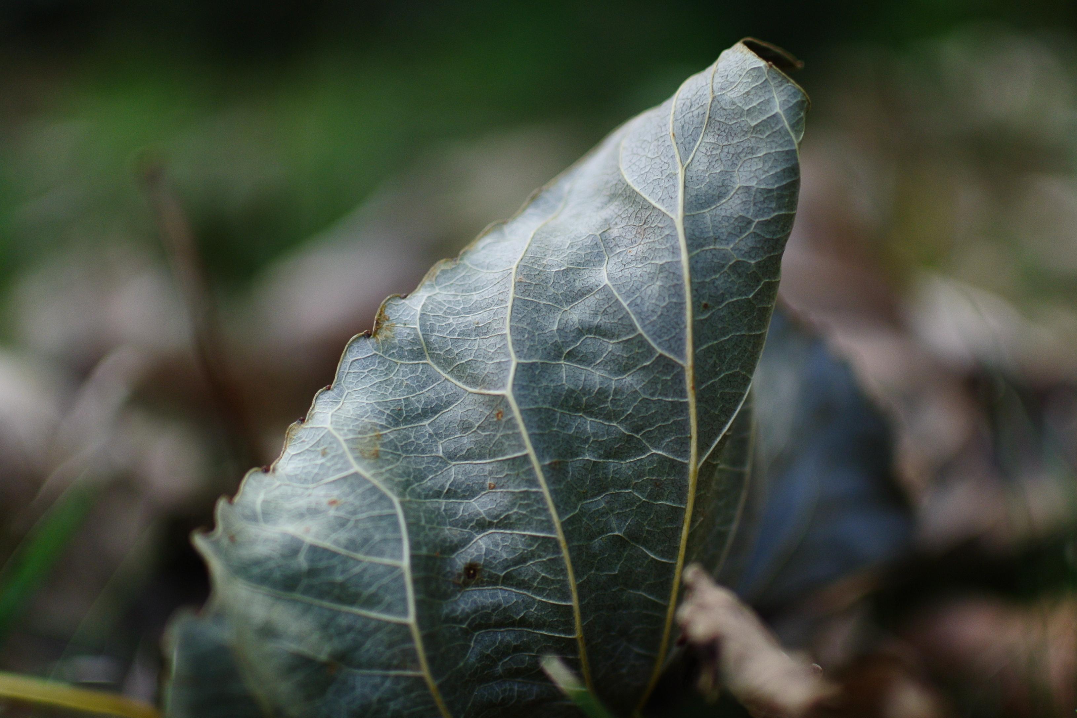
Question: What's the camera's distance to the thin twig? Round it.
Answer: Close to 15 cm.

